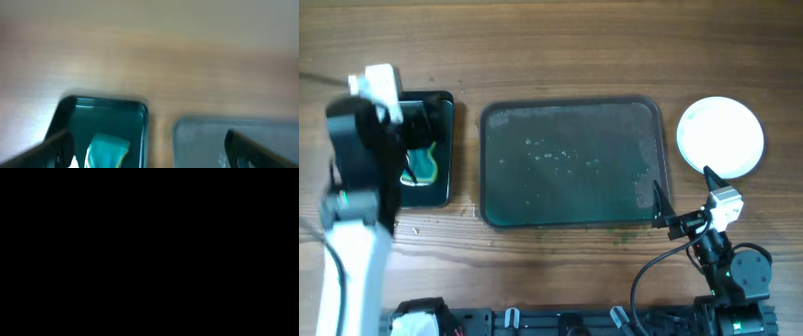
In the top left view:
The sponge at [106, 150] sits 273 millimetres from the camera.
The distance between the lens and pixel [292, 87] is 456 millimetres.
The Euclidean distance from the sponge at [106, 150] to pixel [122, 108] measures 99 millimetres.
